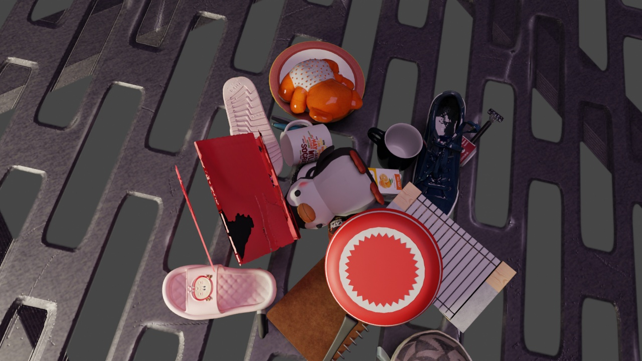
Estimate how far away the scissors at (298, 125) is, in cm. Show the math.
Edge pixels: (271, 116), (320, 124)
True size across the line of sight ≈ 11.2 cm
Size in the image = sqrt((320 - 271)^2 + (124 - 116)^2) = 50 px
Focal length ≈ 460 px
Distance = focal length * true size / size in the image = 460 * 11.2 / 50 = 103.0 cm
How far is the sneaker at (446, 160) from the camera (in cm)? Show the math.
Edge pixels: (461, 96), (429, 200)
True size across the line of sight ≈ 23.1 cm
Size in the image = sqrt((461 - 429)^2 + (200 - 96)^2) = 109 px
Distance = focal length * true size / size in the image = 460 * 23.1 / 109 = 97.5 cm
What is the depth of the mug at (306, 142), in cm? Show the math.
Edge pixels: (279, 142), (332, 142)
True size across the line of sight ≈ 11.4 cm
Size in the image = 332 - 279 = 53 px
Distance = focal length * true size / size in the image = 460 * 11.4 / 53 = 98.9 cm
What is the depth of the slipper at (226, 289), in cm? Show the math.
Edge pixels: (161, 293), (276, 290)
True size across the line of sight ≈ 22.3 cm
Size in the image = sqrt((276 - 161)^2 + (293 - 290)^2) = 115 px
Distance = focal length * true size / size in the image = 460 * 22.3 / 115 = 89.2 cm
